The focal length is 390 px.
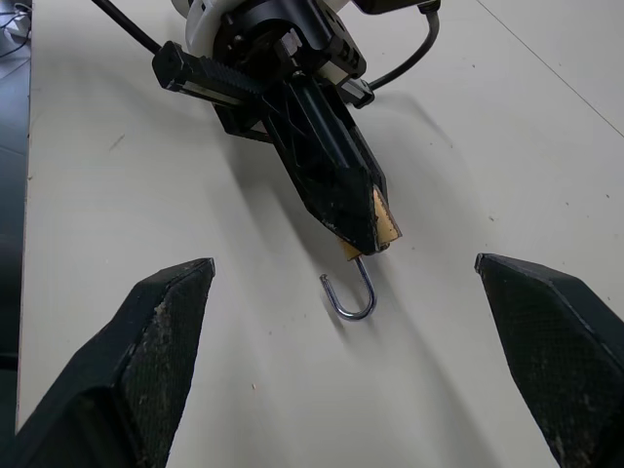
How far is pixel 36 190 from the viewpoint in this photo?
0.192 meters

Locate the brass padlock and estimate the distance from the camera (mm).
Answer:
(384, 228), 142 mm

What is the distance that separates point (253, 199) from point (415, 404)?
4.98 inches

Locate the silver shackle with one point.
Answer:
(371,297)

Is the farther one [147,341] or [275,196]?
[275,196]

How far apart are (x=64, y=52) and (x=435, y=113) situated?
0.254 metres

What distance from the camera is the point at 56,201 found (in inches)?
7.45

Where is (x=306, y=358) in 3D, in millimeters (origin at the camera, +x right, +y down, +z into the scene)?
(0, 55, 165)

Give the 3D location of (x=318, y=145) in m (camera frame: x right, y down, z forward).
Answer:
(0.004, -0.031, 0.139)

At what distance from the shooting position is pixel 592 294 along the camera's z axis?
0.071 meters

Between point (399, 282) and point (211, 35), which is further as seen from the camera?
point (399, 282)

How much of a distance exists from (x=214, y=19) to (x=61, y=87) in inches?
5.58

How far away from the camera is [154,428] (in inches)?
2.61

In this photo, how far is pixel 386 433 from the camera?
0.504ft

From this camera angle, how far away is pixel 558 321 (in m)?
0.070

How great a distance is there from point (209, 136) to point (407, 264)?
0.442 ft

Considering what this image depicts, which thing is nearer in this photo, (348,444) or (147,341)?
(147,341)

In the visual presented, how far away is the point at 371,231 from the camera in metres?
0.136

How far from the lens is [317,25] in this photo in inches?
5.30
